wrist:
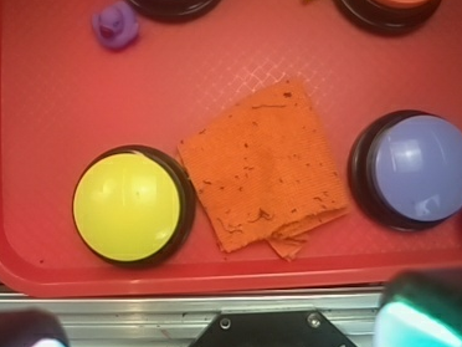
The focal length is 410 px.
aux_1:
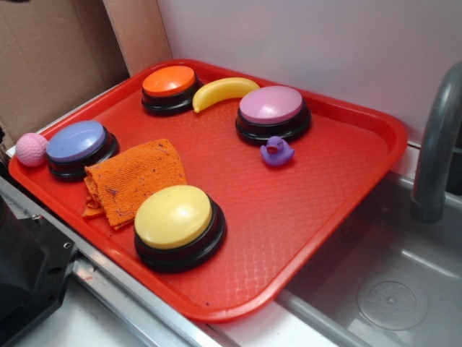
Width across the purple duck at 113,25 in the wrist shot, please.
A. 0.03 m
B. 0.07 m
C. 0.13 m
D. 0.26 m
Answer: A.
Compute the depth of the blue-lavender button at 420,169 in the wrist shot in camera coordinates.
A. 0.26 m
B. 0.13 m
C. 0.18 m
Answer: A.
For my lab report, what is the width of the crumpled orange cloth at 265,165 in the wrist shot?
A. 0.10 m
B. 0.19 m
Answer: A.
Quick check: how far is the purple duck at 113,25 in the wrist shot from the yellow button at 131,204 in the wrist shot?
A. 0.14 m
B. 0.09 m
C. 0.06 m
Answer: A.
